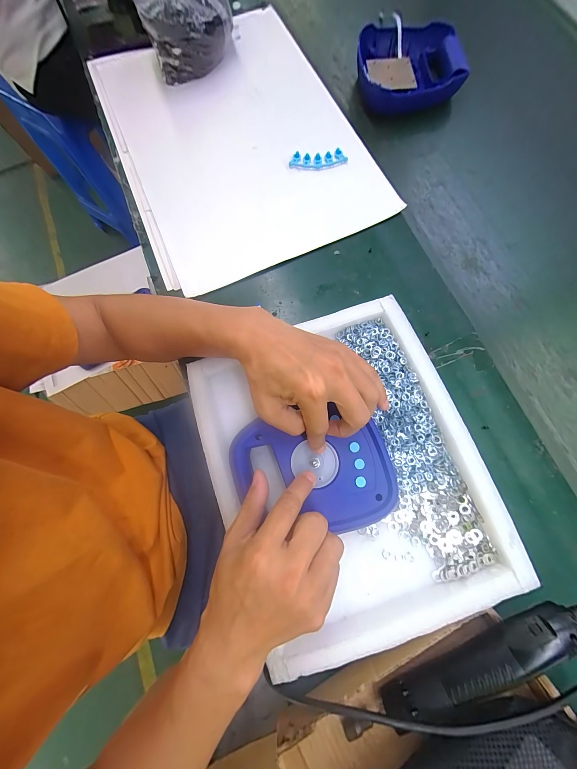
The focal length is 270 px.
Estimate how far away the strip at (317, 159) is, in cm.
46.2
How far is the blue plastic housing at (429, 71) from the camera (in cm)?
48.7
